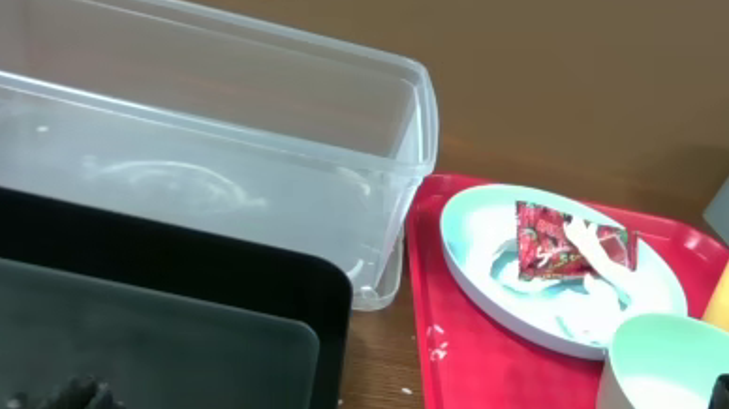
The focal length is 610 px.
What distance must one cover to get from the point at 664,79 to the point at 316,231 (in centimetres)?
43.1

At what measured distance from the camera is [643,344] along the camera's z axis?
340 mm

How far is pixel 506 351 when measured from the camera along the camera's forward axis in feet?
1.190

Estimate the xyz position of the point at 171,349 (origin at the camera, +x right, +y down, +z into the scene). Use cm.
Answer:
(-9.5, 7.2, 31.3)

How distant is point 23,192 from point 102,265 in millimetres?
54

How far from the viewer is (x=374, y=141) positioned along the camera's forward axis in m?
0.493

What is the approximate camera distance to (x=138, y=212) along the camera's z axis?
343mm

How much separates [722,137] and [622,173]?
110mm

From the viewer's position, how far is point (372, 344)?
0.349 metres

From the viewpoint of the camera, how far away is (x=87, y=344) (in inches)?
12.07

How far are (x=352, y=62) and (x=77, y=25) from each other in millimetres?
203

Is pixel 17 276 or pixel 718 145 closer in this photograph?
pixel 17 276

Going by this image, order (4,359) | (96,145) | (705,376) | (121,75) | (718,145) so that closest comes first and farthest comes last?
(4,359) → (96,145) → (705,376) → (121,75) → (718,145)

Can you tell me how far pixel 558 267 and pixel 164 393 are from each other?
0.254 m

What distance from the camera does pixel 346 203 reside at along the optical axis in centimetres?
32.9

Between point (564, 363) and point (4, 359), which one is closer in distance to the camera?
point (4, 359)

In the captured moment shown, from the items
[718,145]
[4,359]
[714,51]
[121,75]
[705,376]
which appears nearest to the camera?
[4,359]

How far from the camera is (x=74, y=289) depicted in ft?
1.095

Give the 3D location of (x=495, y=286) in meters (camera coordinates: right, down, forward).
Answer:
(0.086, 0.054, 0.396)

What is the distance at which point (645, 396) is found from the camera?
339 mm

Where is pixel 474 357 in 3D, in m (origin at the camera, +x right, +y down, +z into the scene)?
(0.064, 0.089, 0.352)

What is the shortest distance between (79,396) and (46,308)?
260 millimetres
